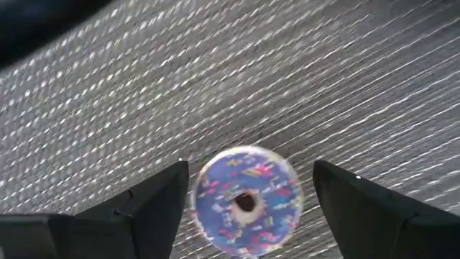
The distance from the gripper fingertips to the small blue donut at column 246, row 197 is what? 0.5 inches in a straight line.
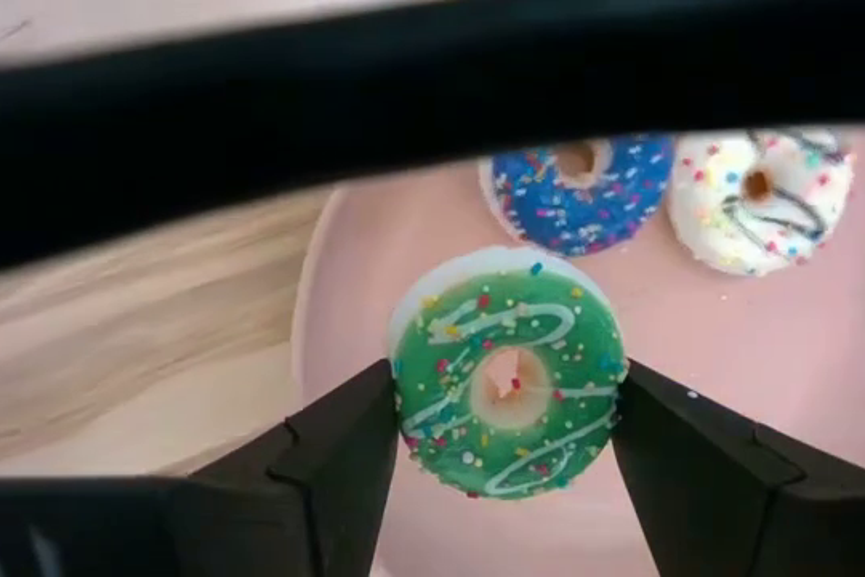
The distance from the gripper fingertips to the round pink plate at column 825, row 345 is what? 5.4 inches in a straight line.
